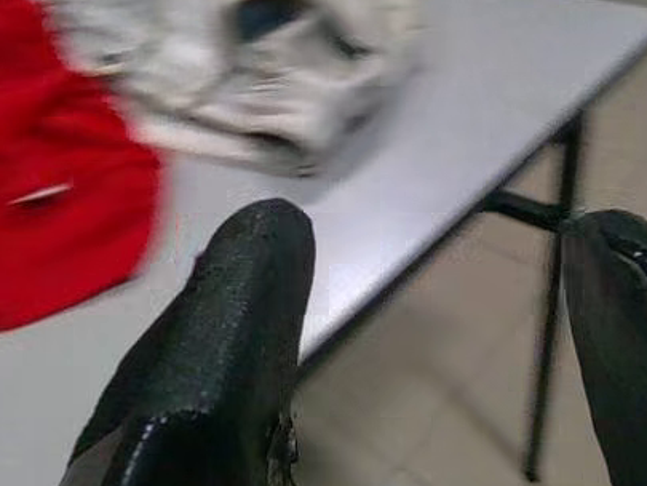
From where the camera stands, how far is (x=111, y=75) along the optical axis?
468mm

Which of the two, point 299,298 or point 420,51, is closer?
point 299,298

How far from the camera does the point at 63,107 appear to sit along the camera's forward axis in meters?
0.429

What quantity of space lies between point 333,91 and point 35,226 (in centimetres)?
17.7

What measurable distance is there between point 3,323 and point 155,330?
26.9 cm

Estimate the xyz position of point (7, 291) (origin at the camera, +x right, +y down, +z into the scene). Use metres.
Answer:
(-0.144, 0.022, 0.317)

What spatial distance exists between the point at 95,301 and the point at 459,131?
0.794 ft

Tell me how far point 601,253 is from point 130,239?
0.967 ft

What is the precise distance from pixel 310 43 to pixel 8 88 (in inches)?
7.68

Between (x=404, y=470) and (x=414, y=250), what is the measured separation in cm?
72.9

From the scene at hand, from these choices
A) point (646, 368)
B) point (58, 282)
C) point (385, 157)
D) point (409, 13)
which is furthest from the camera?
point (409, 13)

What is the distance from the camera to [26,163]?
1.316 ft

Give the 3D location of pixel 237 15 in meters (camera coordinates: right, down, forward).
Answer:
(-0.059, -0.156, 0.447)

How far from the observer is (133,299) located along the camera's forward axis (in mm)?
319

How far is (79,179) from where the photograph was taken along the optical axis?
14.79 inches

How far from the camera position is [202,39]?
48.3 centimetres

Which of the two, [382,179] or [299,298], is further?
[382,179]

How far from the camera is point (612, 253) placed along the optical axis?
0.078 meters

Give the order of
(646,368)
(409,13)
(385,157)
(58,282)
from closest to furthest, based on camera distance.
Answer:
(646,368), (58,282), (385,157), (409,13)

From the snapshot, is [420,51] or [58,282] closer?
[58,282]

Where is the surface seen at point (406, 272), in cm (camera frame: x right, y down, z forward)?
(4.2, 1.5, 33.1)

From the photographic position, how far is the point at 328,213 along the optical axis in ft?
1.189

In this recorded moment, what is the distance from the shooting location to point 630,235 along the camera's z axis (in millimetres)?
79
